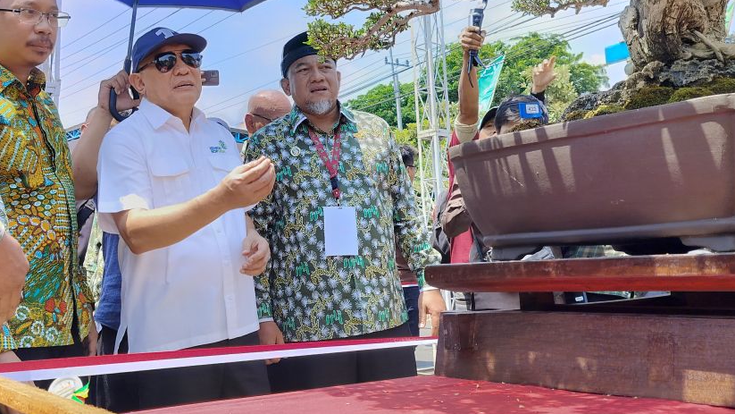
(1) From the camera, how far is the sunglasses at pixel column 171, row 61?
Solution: The depth is 243 cm.
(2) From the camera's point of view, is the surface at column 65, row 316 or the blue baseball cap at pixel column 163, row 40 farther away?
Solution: the blue baseball cap at pixel column 163, row 40
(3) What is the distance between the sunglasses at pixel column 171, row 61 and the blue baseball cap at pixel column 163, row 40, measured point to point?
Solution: 6 cm
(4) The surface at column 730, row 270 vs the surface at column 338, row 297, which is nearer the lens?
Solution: The surface at column 730, row 270 is nearer the lens.
